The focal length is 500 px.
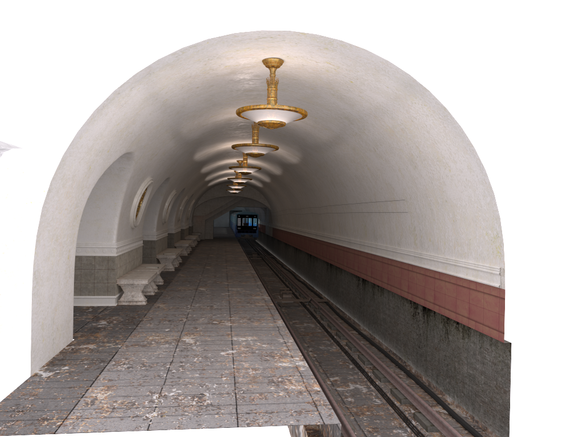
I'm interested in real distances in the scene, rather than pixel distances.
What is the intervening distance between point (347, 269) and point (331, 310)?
5.81 feet

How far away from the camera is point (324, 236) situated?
17373 millimetres

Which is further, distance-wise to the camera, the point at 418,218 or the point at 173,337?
the point at 418,218

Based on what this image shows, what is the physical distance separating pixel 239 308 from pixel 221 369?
12.9 ft

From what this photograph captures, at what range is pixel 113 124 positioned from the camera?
258 inches

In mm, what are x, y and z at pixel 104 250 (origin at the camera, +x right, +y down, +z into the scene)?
(-3646, 627, 9844)

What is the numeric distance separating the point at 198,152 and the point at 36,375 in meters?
9.59

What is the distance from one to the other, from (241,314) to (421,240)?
11.6ft

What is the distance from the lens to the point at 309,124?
1079 centimetres

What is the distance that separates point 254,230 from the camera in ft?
155

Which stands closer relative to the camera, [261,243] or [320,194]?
[320,194]

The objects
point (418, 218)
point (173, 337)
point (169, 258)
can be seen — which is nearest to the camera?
point (173, 337)

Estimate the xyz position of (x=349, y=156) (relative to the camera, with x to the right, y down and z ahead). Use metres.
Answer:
(1.28, -1.35, 11.07)

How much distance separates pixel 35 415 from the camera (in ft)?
14.9

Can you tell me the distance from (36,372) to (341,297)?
10.7m

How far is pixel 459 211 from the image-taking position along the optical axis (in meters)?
7.35

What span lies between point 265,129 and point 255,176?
13977 millimetres

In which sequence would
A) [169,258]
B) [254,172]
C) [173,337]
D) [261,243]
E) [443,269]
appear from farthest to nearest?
[261,243]
[254,172]
[169,258]
[443,269]
[173,337]

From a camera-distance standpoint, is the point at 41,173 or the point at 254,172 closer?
the point at 41,173

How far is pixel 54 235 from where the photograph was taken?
6.19m

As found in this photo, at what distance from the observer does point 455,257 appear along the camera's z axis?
7.69 meters

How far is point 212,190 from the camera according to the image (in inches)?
1353

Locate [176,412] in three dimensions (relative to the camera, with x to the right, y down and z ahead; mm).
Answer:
(-1064, 1790, 4661)
